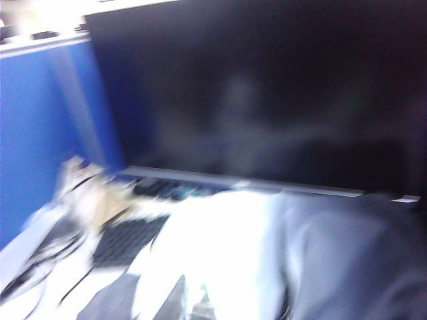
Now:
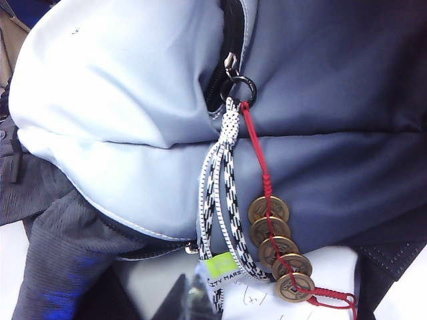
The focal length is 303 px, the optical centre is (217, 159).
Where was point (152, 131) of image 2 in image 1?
out of view
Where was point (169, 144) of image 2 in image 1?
out of view
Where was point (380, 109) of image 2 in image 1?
out of view
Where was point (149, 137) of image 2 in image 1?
out of view
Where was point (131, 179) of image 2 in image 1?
out of view
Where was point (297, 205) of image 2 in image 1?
out of view
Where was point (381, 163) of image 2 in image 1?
out of view
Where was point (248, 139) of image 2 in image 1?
out of view
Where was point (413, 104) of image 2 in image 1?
out of view
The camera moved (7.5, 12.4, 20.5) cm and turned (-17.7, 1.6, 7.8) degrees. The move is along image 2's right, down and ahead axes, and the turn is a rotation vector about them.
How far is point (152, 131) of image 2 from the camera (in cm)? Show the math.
Same point in image 1: out of view, so can't triangulate
Depth ≈ 21.0 cm
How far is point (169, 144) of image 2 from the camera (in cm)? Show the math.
Same point in image 1: out of view, so can't triangulate
Depth ≈ 20.7 cm
